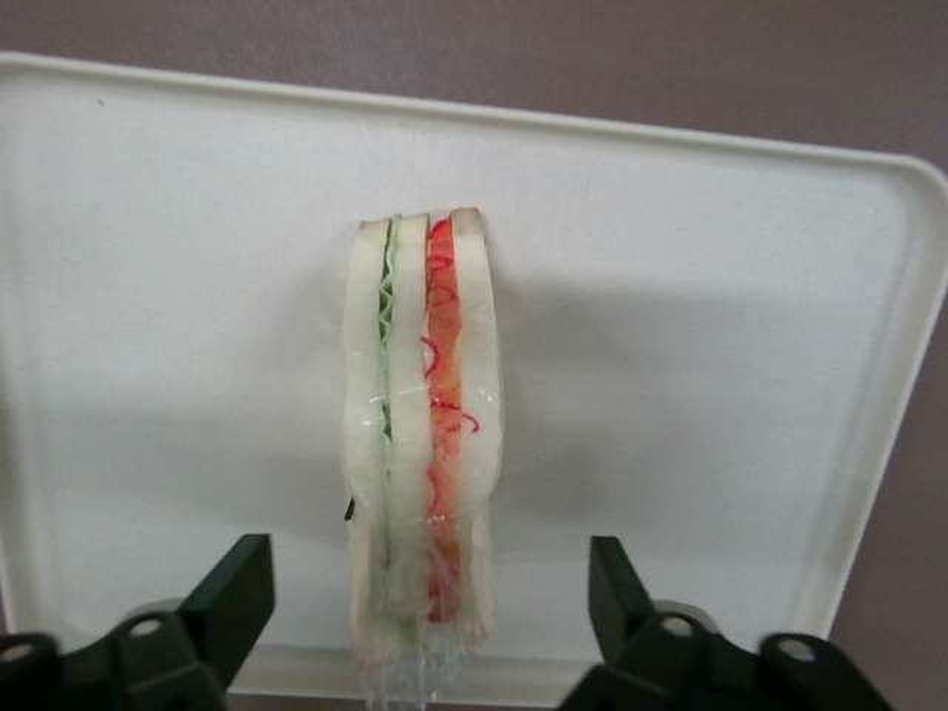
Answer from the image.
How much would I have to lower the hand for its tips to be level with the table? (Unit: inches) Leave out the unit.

3.5

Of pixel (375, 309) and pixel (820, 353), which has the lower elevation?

pixel (820, 353)

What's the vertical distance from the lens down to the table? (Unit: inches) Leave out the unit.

9.1

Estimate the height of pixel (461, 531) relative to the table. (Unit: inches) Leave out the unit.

3.6

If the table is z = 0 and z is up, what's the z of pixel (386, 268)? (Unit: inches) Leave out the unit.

1.9

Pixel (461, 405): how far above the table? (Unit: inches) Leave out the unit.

3.1

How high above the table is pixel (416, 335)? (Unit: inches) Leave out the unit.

2.7

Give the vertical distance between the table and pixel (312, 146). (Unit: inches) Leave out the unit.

0.0

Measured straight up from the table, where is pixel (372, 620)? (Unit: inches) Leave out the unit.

3.9

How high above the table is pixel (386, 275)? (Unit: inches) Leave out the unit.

2.0

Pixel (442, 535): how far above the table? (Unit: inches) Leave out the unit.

3.6

